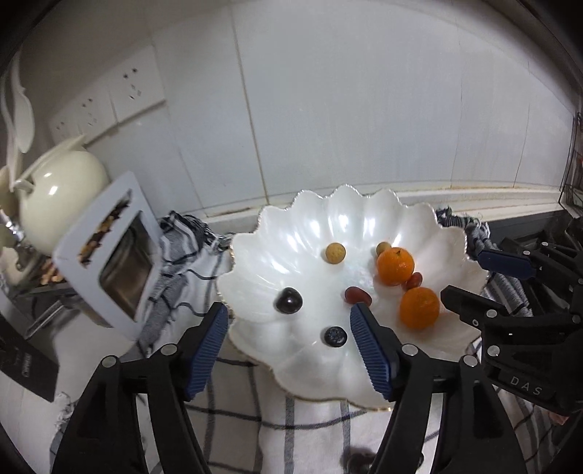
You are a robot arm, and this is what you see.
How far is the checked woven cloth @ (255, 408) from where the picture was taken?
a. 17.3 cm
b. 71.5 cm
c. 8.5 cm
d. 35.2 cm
a. 17.3 cm
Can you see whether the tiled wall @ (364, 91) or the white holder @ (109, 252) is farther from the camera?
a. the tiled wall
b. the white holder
a. the tiled wall
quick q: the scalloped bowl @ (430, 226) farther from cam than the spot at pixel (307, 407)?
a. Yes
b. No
a. Yes
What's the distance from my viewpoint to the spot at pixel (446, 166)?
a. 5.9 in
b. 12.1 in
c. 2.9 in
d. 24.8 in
b. 12.1 in
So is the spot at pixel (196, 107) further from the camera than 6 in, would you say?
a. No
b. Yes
b. Yes
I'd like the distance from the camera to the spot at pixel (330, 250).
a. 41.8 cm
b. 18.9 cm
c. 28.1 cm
c. 28.1 cm
